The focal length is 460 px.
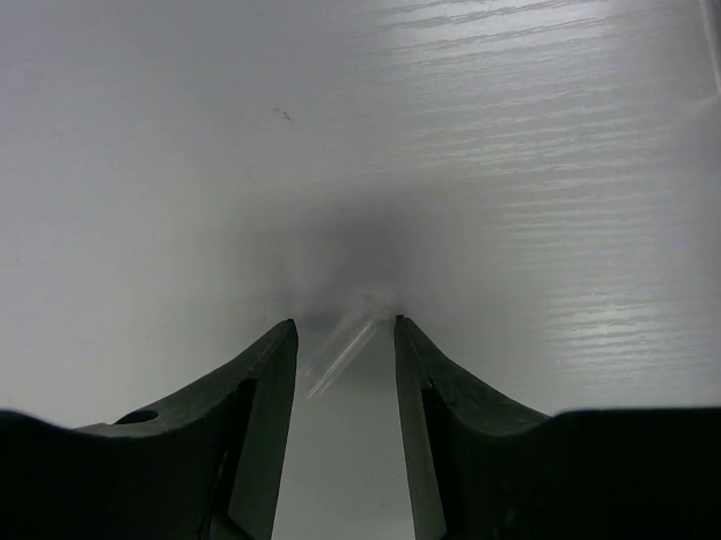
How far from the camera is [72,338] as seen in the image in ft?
0.56

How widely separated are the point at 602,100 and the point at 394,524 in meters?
0.16

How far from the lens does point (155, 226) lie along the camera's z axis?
0.503ft

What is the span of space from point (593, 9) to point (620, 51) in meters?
0.01

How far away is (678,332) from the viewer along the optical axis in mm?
136

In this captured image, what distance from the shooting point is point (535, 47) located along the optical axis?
121mm

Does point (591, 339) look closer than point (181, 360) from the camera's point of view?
Yes

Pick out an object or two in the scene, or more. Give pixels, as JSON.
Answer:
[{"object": "small clear tube", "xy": [340, 350]}]

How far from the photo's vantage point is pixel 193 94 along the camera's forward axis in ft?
0.46

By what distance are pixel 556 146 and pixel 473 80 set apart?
2.9 centimetres

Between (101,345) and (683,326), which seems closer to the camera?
(683,326)

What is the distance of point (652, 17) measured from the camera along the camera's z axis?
0.12m

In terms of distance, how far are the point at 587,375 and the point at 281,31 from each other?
14.0 cm

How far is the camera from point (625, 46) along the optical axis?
118mm

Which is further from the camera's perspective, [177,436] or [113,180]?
[113,180]

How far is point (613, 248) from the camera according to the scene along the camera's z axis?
5.22 inches

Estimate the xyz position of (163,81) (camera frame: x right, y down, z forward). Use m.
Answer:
(-0.060, -0.058, 0.139)

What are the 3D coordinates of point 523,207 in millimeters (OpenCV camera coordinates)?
(48, -18, 133)
